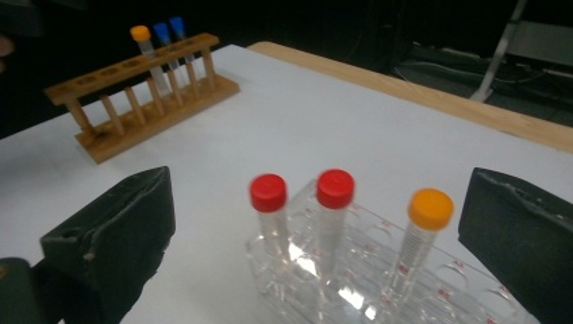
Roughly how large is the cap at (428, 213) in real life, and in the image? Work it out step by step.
Real size ≈ 2.2 cm
Edges: (423, 228), (437, 190)
Size in pixels = sqrt((437 - 423)^2 + (228 - 190)^2) = 40 px
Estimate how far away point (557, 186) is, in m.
0.308
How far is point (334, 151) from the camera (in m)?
0.369
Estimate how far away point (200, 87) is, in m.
0.481
